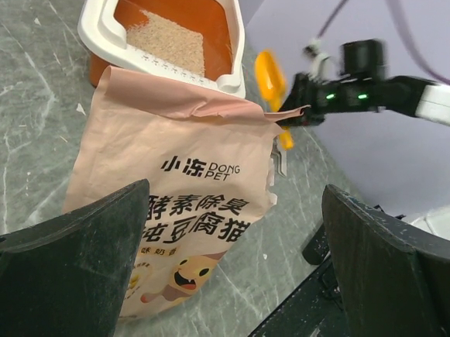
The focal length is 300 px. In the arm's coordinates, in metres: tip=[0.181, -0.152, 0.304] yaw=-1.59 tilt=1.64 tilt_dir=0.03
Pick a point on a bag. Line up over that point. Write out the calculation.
Bag: at (198, 141)
Where the gripper would land: (87, 326)
Error right in the picture ≈ -0.010 m, ignoring height (the point only appears right of the landing spot because of the viewpoint)
Error up in the picture ≈ 0.058 m
Picture right, in the arm's axes = (cos(yaw), sin(yaw)) = (cos(-1.59), sin(-1.59)) = (-0.019, -1.000)
Picture up, in the arm's axes = (-sin(yaw), cos(yaw)) = (1.000, -0.019)
Move = error right · picture right + error up · picture up = -0.010 · (-0.019, -1.000) + 0.058 · (1.000, -0.019) = (0.058, 0.009) m
Goal = tip + move = (0.181, -0.152) + (0.058, 0.009) = (0.239, -0.143) m
Length of the move = √(0.058² + 0.009²) = 0.059 m
Already lined up (within 0.02 m)? 0.059 ≥ 0.02, so no
